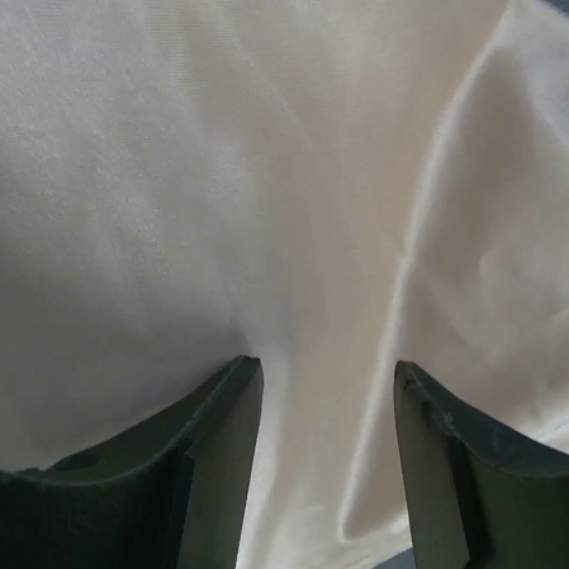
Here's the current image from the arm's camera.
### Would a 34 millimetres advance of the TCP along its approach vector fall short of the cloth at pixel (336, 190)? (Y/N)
Y.

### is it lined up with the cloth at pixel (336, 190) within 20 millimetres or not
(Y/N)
N.

